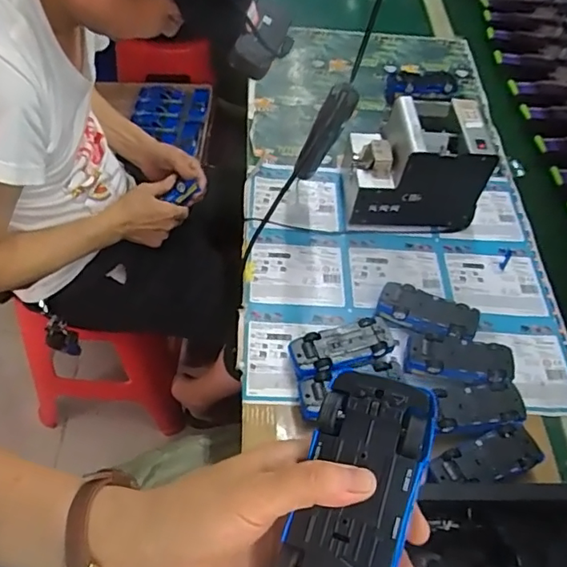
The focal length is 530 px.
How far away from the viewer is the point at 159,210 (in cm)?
86.3

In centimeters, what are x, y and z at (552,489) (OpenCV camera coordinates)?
(27.1, 20.9, 53.3)

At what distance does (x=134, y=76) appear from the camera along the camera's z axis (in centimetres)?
153.5

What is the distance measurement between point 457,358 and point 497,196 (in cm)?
38.6

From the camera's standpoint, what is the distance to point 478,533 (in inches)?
21.01

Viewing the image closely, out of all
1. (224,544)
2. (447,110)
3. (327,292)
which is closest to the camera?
(224,544)

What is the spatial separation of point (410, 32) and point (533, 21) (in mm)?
350

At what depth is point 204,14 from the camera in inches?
23.14

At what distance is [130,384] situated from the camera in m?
1.14

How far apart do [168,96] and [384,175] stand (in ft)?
2.88

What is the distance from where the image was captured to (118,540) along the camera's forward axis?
24.5 cm

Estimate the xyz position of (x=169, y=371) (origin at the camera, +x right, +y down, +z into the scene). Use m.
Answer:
(-0.246, 0.192, 1.130)

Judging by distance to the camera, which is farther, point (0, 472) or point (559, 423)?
point (559, 423)

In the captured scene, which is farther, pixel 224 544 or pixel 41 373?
pixel 41 373

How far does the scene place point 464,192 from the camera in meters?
0.82

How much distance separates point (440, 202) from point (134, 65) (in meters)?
1.07

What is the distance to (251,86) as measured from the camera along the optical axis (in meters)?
0.99

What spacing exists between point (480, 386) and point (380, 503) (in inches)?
18.54

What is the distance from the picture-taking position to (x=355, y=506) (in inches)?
9.25

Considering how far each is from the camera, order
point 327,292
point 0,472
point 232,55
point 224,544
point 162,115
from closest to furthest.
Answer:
point 224,544 → point 0,472 → point 232,55 → point 327,292 → point 162,115

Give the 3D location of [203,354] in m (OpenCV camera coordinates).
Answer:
(-0.189, 0.169, 1.245)

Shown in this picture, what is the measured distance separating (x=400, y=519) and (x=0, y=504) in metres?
0.20
